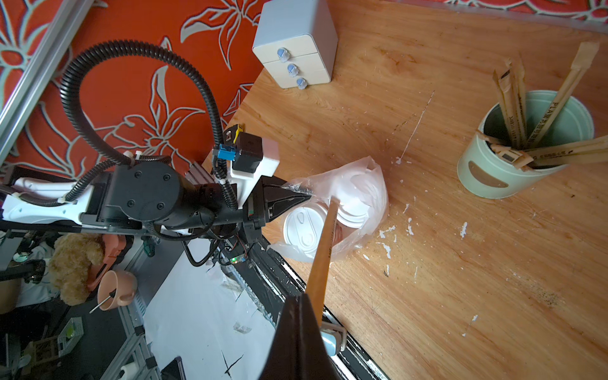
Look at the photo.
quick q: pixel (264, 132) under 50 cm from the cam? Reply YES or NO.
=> NO
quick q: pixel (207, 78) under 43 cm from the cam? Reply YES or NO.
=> NO
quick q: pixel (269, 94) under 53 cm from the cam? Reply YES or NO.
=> NO
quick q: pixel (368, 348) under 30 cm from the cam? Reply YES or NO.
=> NO
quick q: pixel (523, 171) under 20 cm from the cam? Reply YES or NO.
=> NO
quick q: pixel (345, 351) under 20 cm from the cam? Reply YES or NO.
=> NO
